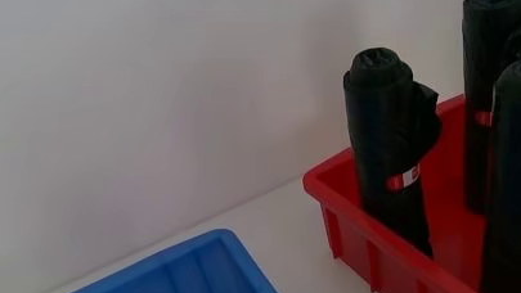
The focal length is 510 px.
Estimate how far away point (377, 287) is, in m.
0.346
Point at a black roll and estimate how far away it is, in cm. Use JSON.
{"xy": [395, 125], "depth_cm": 27.5}
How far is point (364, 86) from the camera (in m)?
0.268
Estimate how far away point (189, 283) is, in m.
0.346
